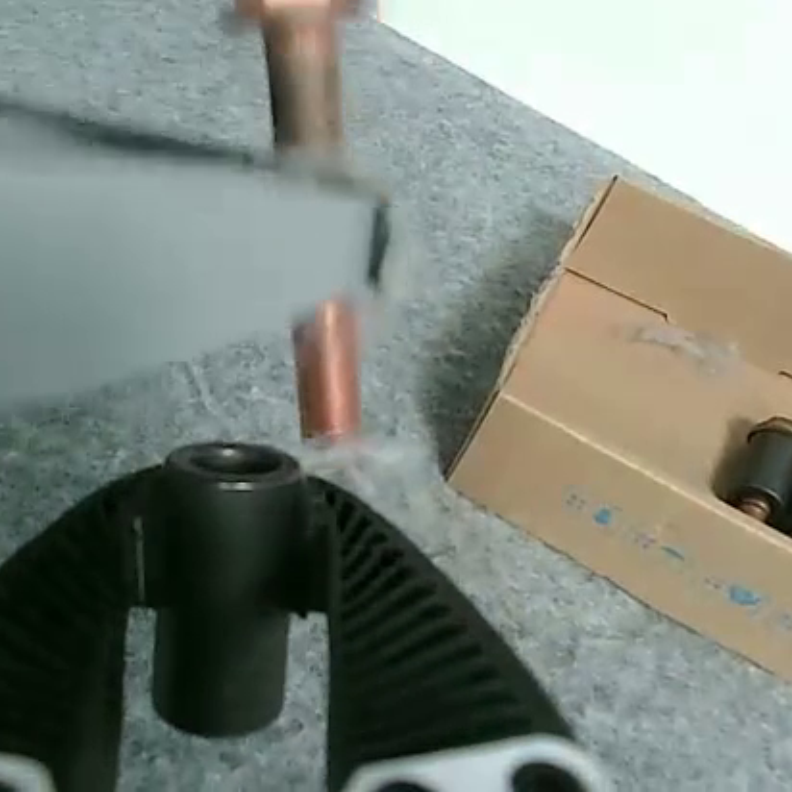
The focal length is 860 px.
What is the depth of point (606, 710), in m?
0.25
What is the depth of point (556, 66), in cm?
49.7
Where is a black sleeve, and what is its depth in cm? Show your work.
Location: (222, 589)
Opposite edges: (228, 443), (228, 737)
Size in pixels = 737 − 443 = 294 px
Physical size ≈ 4.0 cm
Depth = focal length × physical size / size in pixels = 860 × 4.0 / 294 = 11.7 cm
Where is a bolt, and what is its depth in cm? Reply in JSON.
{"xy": [308, 81], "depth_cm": 11.5}
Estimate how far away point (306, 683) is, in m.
0.24
